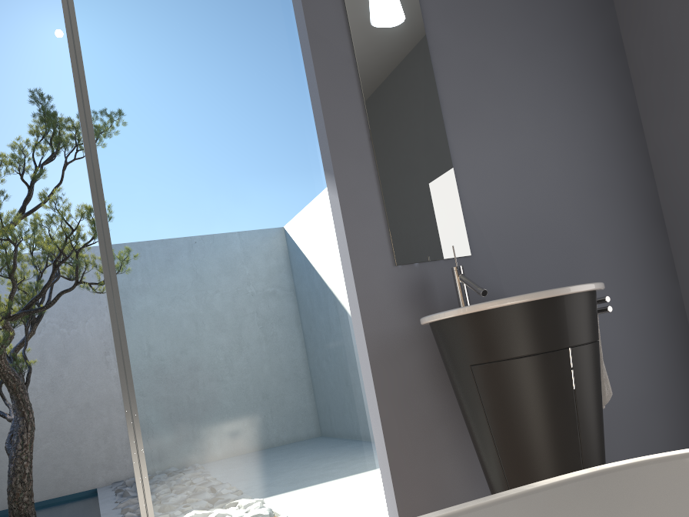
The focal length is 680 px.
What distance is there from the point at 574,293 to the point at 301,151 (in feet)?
4.11

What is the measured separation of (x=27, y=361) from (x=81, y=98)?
3263 mm

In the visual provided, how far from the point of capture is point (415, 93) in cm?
292

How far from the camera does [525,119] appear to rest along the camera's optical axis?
3.11 meters

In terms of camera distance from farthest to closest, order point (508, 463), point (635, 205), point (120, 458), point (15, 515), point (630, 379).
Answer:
point (120, 458) → point (15, 515) → point (635, 205) → point (630, 379) → point (508, 463)

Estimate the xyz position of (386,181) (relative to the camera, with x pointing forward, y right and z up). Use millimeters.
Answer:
(2782, 171, 313)

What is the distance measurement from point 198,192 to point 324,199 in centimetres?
51

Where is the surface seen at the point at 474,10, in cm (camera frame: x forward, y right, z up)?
(313, 59, 112)

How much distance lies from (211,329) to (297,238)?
19.8 inches

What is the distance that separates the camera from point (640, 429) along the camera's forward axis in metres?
2.99

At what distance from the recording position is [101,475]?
25.0 feet

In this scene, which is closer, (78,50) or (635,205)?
(78,50)

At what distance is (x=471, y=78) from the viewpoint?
3051mm

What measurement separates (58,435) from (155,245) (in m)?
5.95

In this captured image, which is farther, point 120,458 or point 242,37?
point 120,458

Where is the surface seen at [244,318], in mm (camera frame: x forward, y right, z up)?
(2589, -379, -230)

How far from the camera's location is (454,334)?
223 centimetres

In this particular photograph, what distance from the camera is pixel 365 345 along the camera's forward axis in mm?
2623

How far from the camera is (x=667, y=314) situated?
3.18 m

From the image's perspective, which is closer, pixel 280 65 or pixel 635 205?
pixel 280 65

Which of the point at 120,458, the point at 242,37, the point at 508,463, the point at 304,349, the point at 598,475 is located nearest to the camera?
the point at 598,475

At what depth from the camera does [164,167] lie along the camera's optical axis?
102 inches

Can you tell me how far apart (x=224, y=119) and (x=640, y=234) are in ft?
6.53
